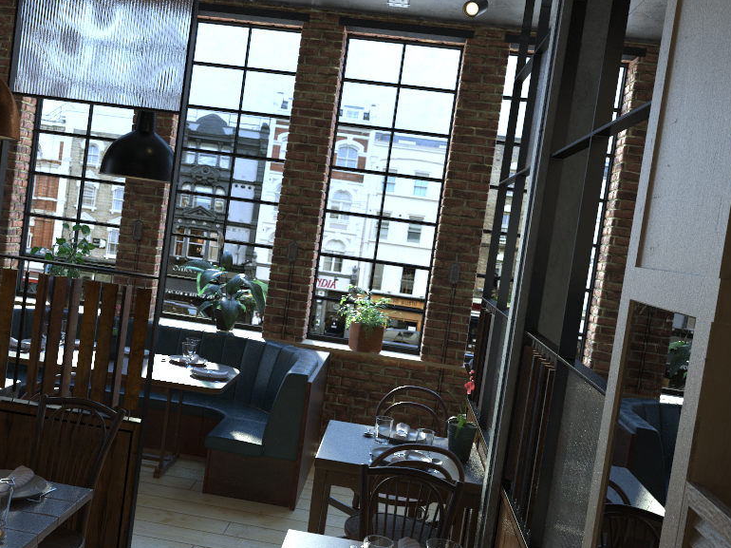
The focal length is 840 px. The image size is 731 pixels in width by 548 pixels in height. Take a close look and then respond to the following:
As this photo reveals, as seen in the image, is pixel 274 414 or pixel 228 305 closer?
pixel 274 414

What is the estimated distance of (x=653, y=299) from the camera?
5.48 feet

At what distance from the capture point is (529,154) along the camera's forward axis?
405cm

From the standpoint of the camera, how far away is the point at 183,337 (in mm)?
6182

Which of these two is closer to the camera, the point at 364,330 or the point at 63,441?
the point at 63,441

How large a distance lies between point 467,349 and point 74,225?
3193 millimetres

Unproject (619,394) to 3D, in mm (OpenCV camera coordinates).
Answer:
(541, 258, 1840)

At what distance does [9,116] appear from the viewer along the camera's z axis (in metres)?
2.35

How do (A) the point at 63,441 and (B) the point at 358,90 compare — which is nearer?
(A) the point at 63,441

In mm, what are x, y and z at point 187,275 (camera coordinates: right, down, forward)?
(-1431, 15, 6636)

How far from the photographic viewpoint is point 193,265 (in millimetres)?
6278

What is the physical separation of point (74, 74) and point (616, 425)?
8.31 feet

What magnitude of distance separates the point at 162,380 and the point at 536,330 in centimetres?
261

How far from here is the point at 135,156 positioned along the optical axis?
201 inches

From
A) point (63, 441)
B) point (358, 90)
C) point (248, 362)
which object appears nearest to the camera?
point (63, 441)

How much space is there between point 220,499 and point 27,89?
2754mm

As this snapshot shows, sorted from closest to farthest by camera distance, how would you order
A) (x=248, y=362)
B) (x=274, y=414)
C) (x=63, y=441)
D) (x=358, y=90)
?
(x=63, y=441), (x=274, y=414), (x=248, y=362), (x=358, y=90)

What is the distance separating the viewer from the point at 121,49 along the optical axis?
3.30 meters

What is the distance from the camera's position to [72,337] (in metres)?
3.36

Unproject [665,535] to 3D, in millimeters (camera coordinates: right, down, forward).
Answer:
(494, 432, 1428)

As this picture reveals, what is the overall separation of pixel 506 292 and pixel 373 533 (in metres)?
1.35

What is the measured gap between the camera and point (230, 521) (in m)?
4.67

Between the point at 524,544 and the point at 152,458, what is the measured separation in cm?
340
